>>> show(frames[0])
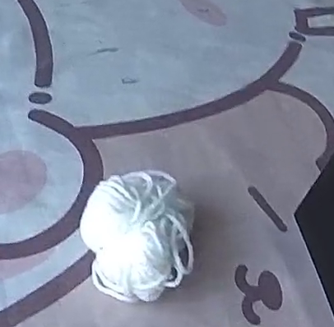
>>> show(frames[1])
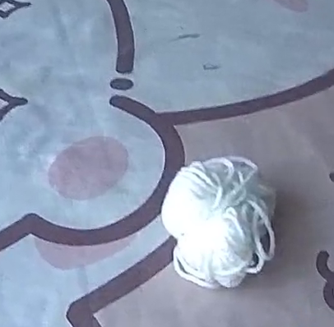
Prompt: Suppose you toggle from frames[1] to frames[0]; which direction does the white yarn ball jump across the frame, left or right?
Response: left

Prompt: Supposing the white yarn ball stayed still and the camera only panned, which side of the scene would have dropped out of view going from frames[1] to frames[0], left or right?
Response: left

